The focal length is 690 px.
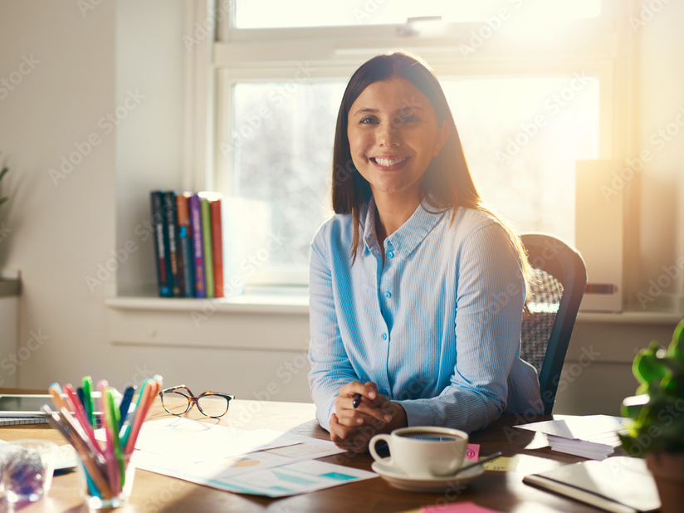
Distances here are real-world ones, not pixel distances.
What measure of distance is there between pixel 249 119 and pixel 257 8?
41 cm

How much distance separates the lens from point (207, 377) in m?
2.28

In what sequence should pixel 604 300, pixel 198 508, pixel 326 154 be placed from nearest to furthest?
pixel 198 508
pixel 604 300
pixel 326 154

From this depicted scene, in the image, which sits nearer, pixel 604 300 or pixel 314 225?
pixel 604 300

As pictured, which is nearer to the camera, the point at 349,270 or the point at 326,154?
the point at 349,270

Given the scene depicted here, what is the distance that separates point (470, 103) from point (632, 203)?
626mm

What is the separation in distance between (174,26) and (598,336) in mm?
1775

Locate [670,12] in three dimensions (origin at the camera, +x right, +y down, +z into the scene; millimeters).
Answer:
(979, -730, 2104)

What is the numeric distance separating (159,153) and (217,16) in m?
0.57

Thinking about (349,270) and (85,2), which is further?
(85,2)

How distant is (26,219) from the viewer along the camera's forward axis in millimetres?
2339

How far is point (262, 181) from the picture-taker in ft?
8.42

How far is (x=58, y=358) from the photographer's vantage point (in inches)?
92.1

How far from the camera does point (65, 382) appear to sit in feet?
7.72

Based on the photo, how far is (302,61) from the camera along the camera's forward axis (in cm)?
248

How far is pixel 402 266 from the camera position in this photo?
1.40 m

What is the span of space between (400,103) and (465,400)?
0.62 meters

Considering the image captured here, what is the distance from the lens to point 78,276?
2.31 meters

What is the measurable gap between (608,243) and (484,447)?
1.23m

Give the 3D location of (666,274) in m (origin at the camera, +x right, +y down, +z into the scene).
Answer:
(0.99, 0.05, 2.14)

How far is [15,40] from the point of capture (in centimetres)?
233

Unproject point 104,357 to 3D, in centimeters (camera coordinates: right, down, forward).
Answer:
(-81, 34, 232)

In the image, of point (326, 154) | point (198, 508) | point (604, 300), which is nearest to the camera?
point (198, 508)
